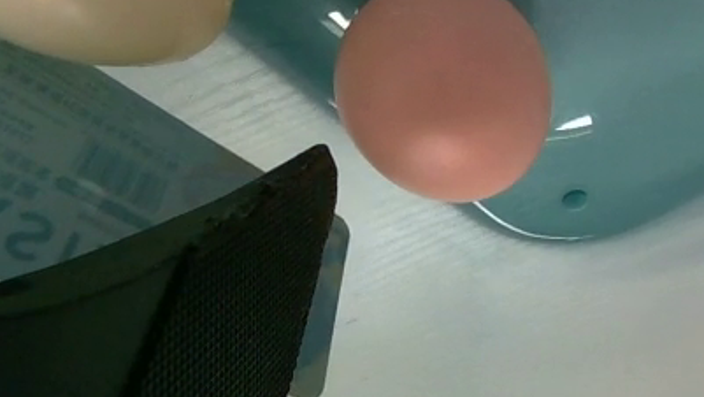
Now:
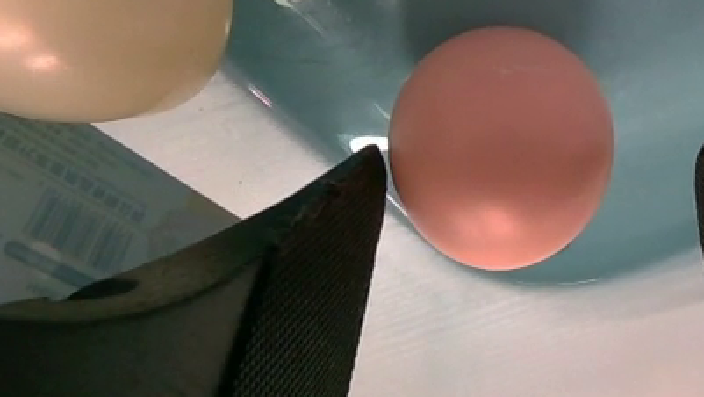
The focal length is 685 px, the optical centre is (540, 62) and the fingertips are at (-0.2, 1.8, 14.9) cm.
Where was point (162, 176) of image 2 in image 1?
[191, 134]
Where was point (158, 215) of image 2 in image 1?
[190, 166]
